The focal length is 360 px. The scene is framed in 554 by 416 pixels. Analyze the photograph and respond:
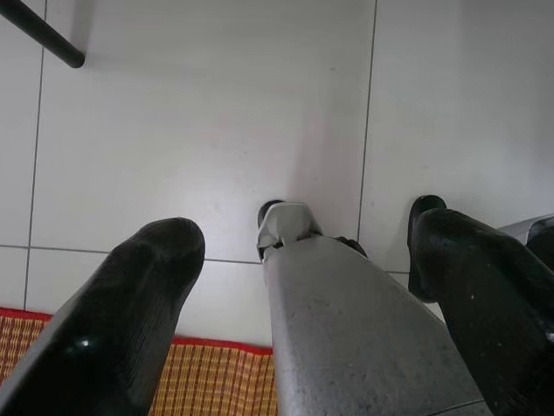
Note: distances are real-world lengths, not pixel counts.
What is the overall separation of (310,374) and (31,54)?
2.379 feet

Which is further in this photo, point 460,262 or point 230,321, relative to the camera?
point 230,321

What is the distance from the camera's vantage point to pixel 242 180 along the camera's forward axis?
0.61m

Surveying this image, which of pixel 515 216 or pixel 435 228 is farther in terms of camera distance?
pixel 515 216

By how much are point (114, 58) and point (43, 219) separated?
30.5 cm

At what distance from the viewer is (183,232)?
0.09 m

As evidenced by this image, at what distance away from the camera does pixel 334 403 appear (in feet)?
0.32

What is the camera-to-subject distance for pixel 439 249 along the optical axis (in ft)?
0.29

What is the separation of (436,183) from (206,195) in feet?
1.31

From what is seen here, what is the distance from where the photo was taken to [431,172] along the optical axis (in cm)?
61.5

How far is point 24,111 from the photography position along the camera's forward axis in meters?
0.61

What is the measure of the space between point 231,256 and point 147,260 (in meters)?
0.53

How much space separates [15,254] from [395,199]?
668 millimetres

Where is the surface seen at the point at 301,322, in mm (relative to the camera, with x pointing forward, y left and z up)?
(138, -10, -45)

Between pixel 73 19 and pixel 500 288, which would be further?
pixel 73 19

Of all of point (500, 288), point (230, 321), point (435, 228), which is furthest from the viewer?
point (230, 321)

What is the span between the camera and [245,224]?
1.978 feet

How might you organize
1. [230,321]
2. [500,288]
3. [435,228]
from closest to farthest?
[500,288], [435,228], [230,321]

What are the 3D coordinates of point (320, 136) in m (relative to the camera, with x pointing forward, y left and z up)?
(0.610, -0.075, 0.123)

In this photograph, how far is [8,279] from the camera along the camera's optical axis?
0.61 metres

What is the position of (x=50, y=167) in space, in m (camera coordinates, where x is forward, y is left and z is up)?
(0.615, 0.395, 0.071)

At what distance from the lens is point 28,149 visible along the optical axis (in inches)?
24.13
